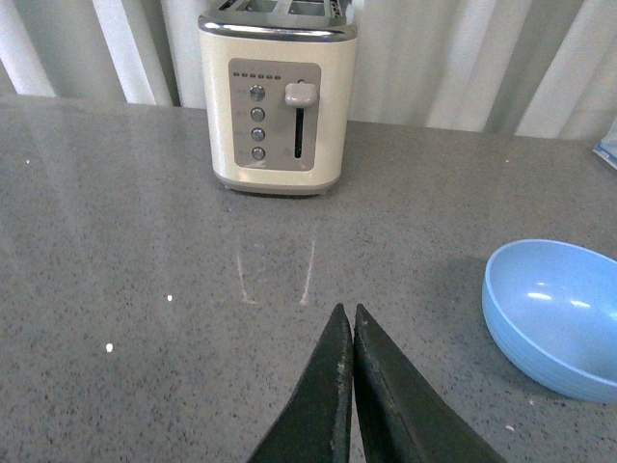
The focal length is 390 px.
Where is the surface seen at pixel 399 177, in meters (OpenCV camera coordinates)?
(0.132, -0.087, 0.555)

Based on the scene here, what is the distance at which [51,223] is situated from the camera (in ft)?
1.39

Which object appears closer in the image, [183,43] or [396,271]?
[396,271]

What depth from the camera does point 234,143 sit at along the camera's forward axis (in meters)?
0.40

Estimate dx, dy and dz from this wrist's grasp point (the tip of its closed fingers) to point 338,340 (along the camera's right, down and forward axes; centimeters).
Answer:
(-0.2, 0.1, -1.9)

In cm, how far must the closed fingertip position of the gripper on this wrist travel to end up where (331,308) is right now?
23.8

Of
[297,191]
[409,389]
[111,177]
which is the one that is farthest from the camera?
[111,177]

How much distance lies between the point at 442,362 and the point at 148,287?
25.6cm

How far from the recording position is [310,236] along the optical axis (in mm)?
422

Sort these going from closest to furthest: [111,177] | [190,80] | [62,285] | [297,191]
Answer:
[62,285], [297,191], [111,177], [190,80]

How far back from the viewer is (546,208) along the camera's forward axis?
0.49 metres

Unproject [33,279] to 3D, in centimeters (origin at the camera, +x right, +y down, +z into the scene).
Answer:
(-25.3, 3.8, 35.0)

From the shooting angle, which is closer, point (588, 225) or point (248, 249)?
point (248, 249)

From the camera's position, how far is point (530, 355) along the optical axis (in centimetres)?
24.4

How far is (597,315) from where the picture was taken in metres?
0.31

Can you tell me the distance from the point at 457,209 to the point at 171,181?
0.37 m

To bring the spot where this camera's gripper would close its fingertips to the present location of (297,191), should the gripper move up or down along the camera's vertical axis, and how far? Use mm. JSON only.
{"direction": "up", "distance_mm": 74}

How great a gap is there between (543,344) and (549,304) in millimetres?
41

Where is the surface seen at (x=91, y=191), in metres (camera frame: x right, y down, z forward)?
(-0.273, -0.058, 0.480)

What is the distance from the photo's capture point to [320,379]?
0.234 feet

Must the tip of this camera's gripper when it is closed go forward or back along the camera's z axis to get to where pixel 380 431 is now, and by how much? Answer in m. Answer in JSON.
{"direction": "back", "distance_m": 0.030}

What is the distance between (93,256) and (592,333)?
45.1cm

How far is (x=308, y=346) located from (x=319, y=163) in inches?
7.97

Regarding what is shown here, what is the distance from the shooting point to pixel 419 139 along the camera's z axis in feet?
2.20

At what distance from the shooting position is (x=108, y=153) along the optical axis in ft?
1.83

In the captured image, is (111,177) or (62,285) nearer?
(62,285)

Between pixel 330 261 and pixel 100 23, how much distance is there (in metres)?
0.54
